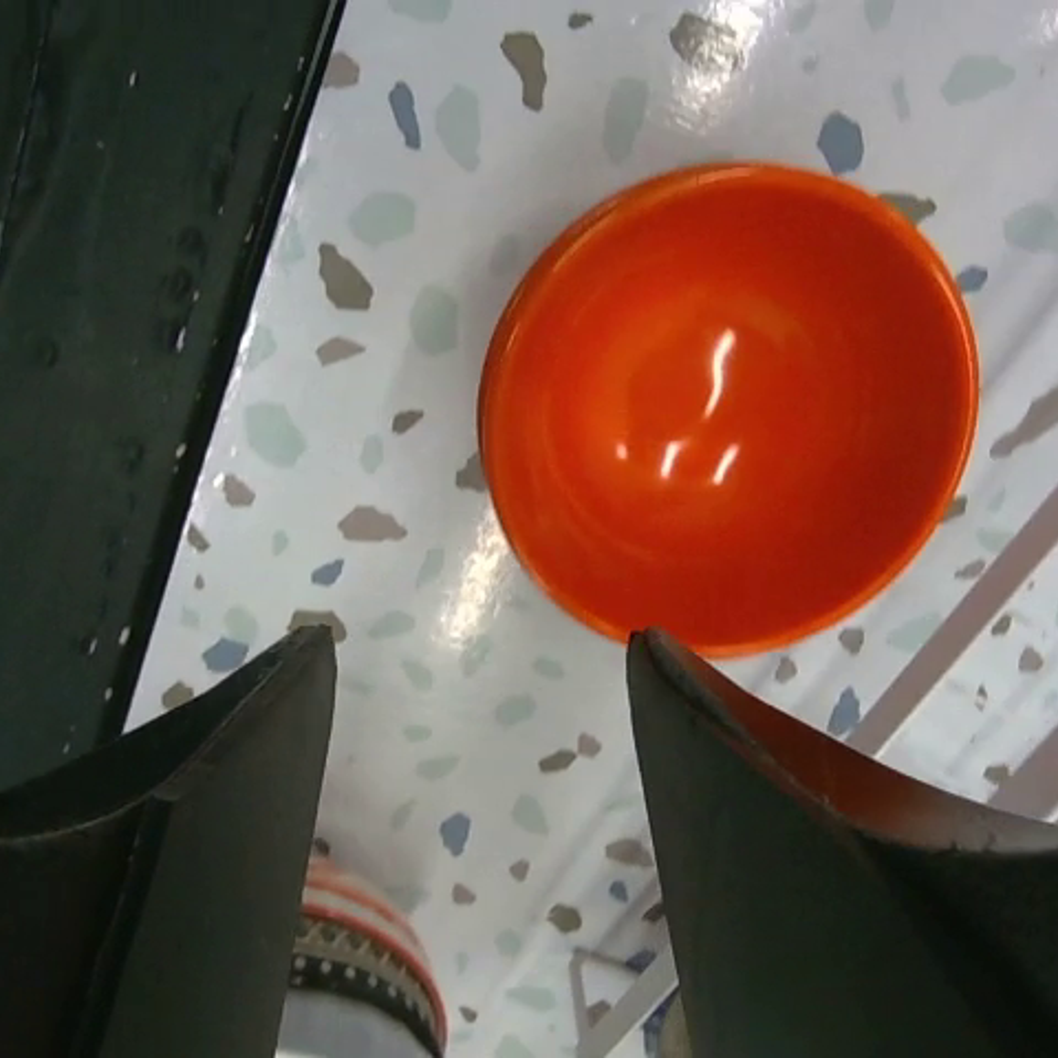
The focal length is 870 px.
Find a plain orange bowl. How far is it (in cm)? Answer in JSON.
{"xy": [728, 402], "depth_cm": 22.8}
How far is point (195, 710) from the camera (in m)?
0.103
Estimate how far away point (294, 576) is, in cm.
27.6
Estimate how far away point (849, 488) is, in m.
0.219
